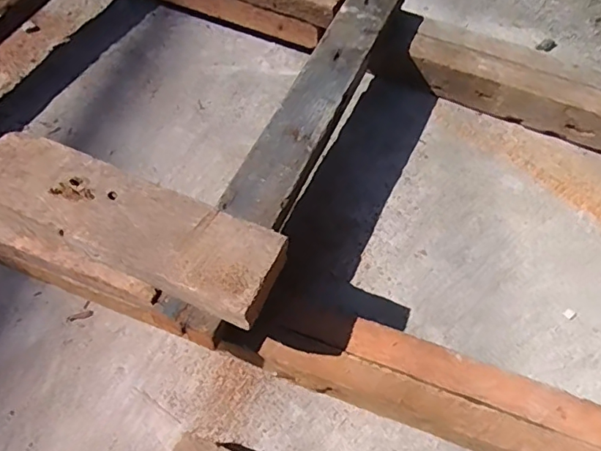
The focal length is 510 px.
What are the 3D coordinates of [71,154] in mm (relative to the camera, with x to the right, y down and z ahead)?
(-209, -64, 460)

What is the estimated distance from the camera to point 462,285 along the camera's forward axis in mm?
583

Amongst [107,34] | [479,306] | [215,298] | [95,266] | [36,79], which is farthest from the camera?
[107,34]

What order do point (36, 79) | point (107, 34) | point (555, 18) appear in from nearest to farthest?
point (36, 79), point (107, 34), point (555, 18)

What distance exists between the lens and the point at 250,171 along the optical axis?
1.745 ft

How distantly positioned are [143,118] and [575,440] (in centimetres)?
60.6

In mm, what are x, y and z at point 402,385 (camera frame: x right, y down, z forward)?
(93, 145, 465)

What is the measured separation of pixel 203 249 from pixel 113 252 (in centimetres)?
7.4

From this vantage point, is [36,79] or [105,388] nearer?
[105,388]

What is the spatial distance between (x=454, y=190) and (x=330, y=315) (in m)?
0.264

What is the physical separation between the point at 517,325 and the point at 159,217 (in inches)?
15.55

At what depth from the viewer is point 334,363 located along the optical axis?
46.7 centimetres

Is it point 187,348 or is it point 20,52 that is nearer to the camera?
point 187,348

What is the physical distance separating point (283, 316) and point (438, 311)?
0.183 meters

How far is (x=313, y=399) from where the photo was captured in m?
0.498

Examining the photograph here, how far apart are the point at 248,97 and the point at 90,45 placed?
259 mm

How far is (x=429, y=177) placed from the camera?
67.2 centimetres

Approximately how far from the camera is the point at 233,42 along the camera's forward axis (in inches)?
31.40

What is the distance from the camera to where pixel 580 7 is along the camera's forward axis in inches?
36.54

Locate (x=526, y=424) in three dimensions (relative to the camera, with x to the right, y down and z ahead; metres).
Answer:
(0.199, 0.175, 0.455)

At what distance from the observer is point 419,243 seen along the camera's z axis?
0.609 metres

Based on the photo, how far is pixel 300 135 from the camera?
22.26 inches

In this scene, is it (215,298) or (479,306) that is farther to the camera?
(479,306)
